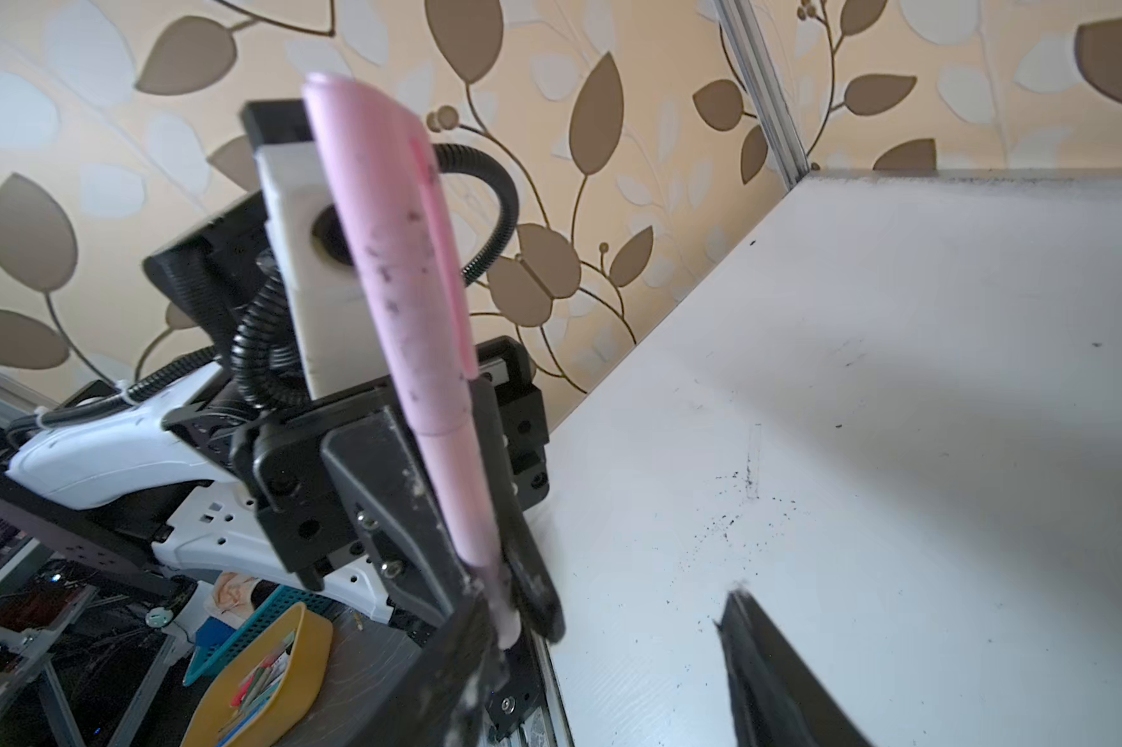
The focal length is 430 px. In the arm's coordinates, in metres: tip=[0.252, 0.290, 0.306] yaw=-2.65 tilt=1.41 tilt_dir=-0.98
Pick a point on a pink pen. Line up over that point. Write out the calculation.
Pink pen: pixel (380, 163)
Where the gripper would land: below the picture
Offset right in the picture ≈ 0.021 m
Offset up in the picture ≈ 0.020 m
Picture right, in the arm's axes = (cos(yaw), sin(yaw)) = (cos(-2.65), sin(-2.65)) = (-0.882, -0.472)
Picture up, in the arm's axes = (-sin(yaw), cos(yaw)) = (0.472, -0.882)
Move = offset right * picture right + offset up * picture up = 0.021 * (-0.882, -0.472) + 0.020 * (0.472, -0.882) = (-0.009, -0.028) m
New position = tip + move = (0.252, 0.290) + (-0.009, -0.028) = (0.243, 0.262) m
Length of the move = sqrt((-0.009)^2 + (-0.028)^2) = 0.029 m
Lined up before the move (within 0.02 m)? 0.029 >= 0.02, so no
